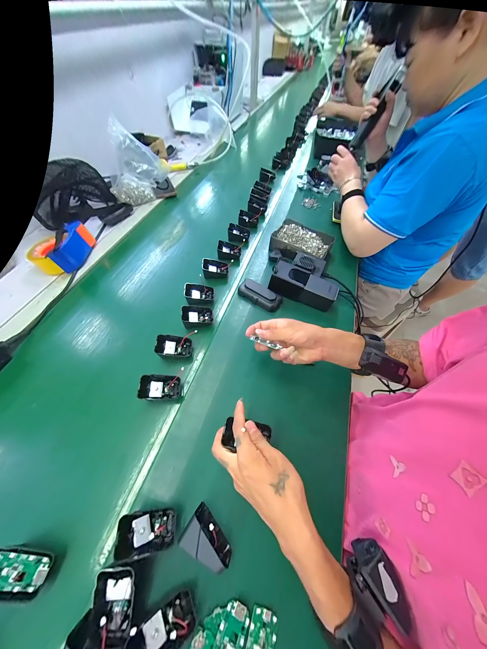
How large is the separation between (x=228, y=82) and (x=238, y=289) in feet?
4.57

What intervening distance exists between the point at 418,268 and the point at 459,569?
2.247 feet

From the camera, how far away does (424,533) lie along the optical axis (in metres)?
0.18

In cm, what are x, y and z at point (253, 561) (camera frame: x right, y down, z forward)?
(1.3, 31.8, 28.1)

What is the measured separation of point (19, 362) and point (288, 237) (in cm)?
77.8

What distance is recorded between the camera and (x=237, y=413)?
301mm

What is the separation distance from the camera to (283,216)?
2.389 feet

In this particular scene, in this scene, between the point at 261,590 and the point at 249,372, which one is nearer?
the point at 261,590

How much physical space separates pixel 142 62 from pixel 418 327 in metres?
2.06

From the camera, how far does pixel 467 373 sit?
0.22 m

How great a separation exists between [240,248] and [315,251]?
0.697ft

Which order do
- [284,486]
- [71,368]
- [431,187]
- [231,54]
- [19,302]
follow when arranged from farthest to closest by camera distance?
1. [231,54]
2. [71,368]
3. [19,302]
4. [431,187]
5. [284,486]

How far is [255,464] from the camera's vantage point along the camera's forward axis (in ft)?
0.82

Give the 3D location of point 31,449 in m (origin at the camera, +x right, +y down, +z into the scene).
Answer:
(-0.490, 0.291, 0.484)

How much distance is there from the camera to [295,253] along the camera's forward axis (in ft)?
1.90

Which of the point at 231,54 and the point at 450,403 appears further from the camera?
the point at 231,54

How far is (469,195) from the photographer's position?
0.44m

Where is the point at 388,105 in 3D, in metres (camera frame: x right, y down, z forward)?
(0.400, -0.604, 0.577)

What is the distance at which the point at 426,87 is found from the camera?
0.49 meters

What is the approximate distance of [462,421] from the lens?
0.635 ft

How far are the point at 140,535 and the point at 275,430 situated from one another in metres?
0.24

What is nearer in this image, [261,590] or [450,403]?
[450,403]

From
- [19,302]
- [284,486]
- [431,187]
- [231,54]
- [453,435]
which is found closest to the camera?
[453,435]
